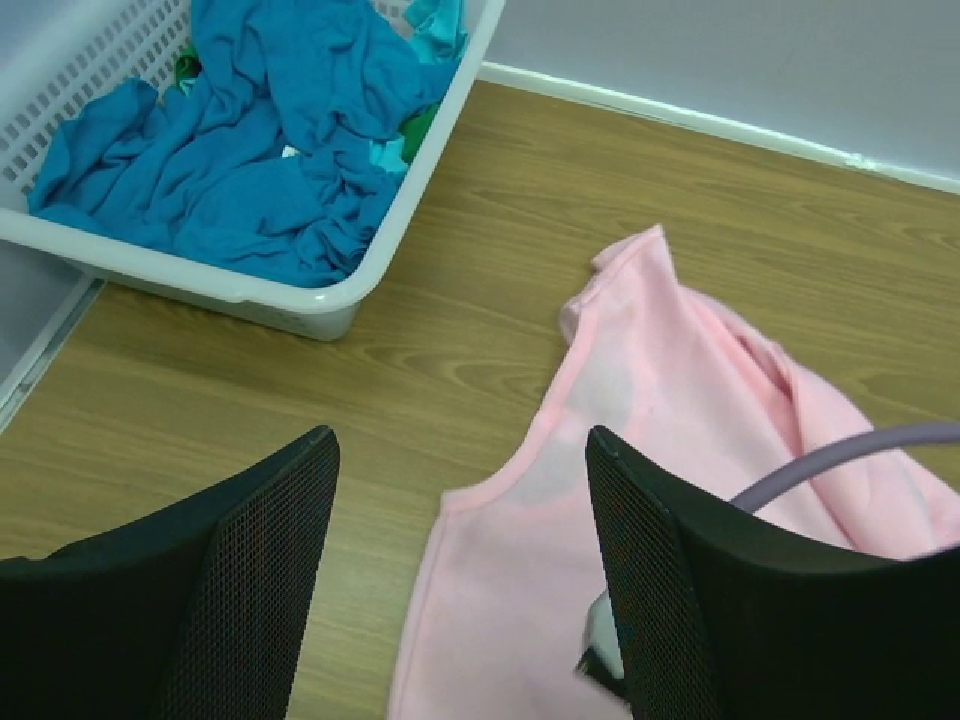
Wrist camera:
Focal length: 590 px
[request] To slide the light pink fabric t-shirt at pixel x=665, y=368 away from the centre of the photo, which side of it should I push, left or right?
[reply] Left.
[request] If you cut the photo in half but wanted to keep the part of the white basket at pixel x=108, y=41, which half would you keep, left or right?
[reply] Left.
